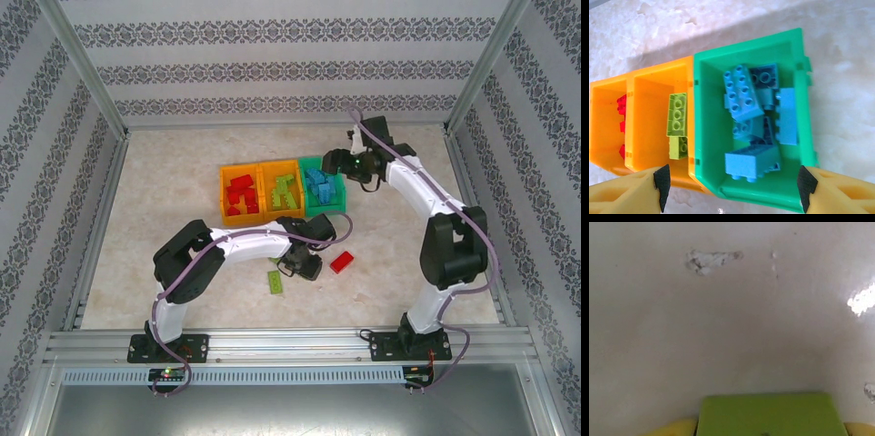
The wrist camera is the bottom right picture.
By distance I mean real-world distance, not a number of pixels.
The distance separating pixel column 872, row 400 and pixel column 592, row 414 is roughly 6.9 cm.
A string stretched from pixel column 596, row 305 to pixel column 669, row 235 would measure 2.2 cm.
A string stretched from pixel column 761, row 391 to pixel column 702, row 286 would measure 3.0 cm.
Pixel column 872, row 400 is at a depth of 9.7 cm.
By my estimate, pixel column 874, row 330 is 9.0 cm from the camera.
